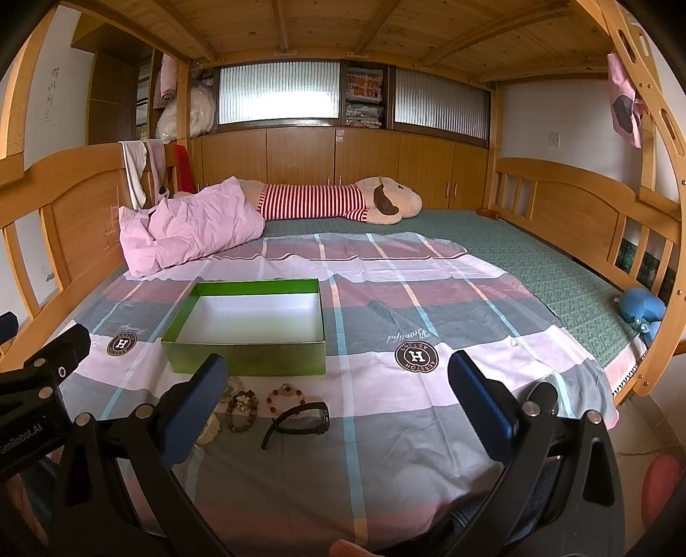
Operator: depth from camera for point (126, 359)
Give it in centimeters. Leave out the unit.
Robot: 38.3
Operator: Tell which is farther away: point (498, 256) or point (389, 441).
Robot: point (498, 256)
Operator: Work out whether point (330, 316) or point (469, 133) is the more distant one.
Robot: point (469, 133)
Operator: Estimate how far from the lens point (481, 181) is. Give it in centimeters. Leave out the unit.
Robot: 155.0
